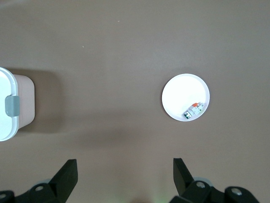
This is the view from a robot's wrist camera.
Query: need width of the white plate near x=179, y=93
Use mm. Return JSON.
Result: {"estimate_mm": 188}
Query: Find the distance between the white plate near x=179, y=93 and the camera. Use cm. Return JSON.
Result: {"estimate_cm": 64.2}
